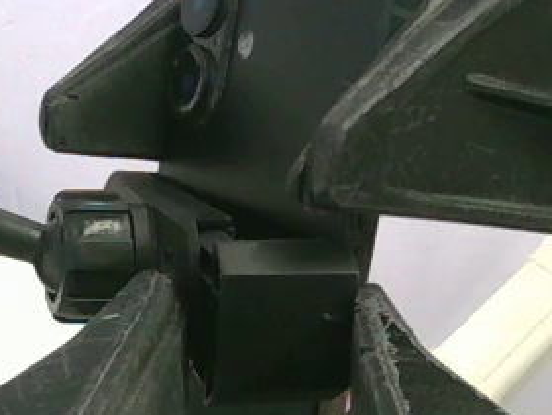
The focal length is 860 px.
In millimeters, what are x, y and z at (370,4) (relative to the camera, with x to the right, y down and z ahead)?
(17, -36, 151)

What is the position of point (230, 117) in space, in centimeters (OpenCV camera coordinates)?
(-1.0, -1.9, 18.2)

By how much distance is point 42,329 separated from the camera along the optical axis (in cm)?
65.9

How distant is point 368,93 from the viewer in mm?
135

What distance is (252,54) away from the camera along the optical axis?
0.18 m

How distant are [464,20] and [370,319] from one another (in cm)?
5.6

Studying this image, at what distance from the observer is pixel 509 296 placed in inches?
20.40

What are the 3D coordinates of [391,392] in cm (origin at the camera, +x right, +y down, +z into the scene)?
(1.2, 1.9, 9.0)

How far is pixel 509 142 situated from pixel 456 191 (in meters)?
0.02

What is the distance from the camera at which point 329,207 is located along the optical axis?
133 millimetres

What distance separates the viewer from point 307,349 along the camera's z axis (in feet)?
0.35

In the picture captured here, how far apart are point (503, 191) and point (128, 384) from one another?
0.291ft

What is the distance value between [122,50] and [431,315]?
0.66 meters

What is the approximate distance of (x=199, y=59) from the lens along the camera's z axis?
187 mm

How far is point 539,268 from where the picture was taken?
52.5cm

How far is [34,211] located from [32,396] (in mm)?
744

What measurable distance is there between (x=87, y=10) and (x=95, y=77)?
608mm

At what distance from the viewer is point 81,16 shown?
766 millimetres
